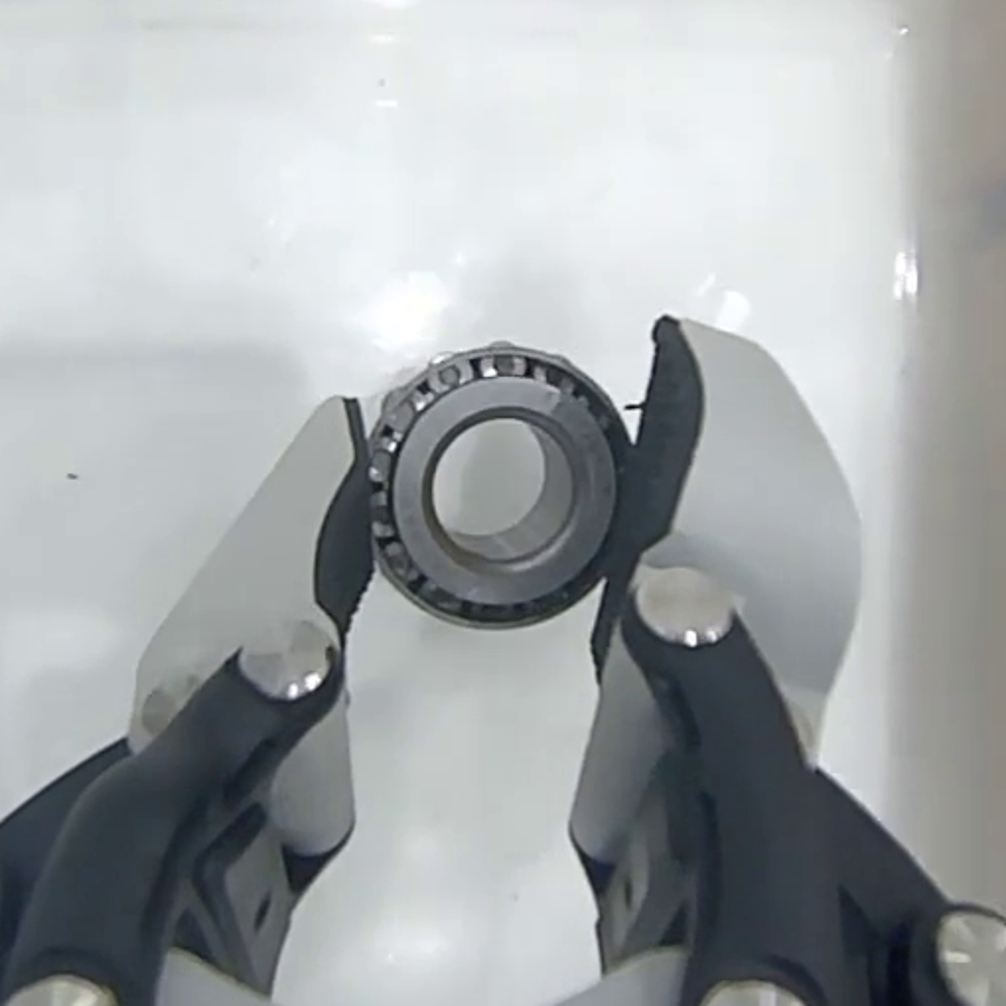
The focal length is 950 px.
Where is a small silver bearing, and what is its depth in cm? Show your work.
Pixel: (505, 574)
Endpoints: (462, 623), (518, 348)
Apparent size = sqrt((518 - 462)**2 + (623 - 348)**2) = 281 px
Actual size ~ 3.7 cm
Depth = focal length * actual size / apparent size = 950 * 3.7 / 281 = 12.5 cm
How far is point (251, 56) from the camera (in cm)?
14.1
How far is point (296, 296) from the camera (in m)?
0.143
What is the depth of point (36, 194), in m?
0.138
